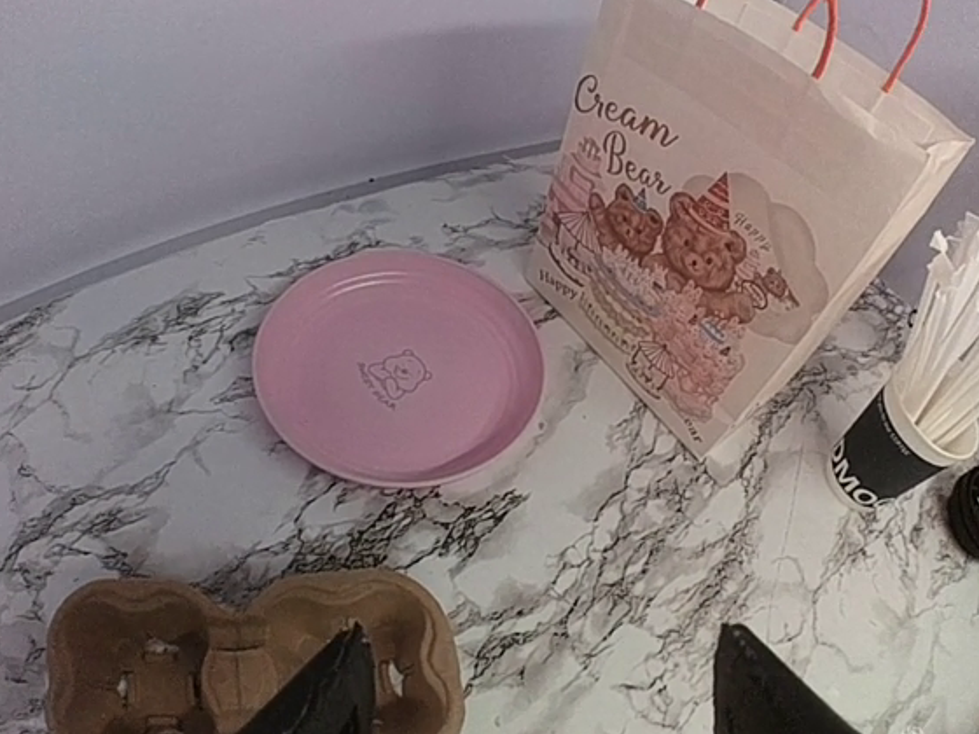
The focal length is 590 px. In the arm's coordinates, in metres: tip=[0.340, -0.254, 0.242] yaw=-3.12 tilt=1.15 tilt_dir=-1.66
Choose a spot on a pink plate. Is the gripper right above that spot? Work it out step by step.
Pink plate: pixel (399, 369)
Spot straight below the gripper: (444, 728)
Error right in the picture ≈ -0.045 m
Error up in the picture ≈ 0.233 m
Picture right, in the arm's axes = (cos(yaw), sin(yaw)) = (cos(-3.12), sin(-3.12)) = (-1.000, -0.022)
Picture up, in the arm's axes = (-sin(yaw), cos(yaw)) = (0.022, -1.000)
Move = error right × picture right + error up × picture up = -0.045 × (-1.000, -0.022) + 0.233 × (0.022, -1.000) = (0.050, -0.232) m
New position = tip + move = (0.340, -0.254) + (0.050, -0.232) = (0.390, -0.486) m
Length of the move = √(0.050² + (-0.232)²) = 0.237 m
Lined up (within 0.02 m)? 0.237 ≥ 0.02, so no
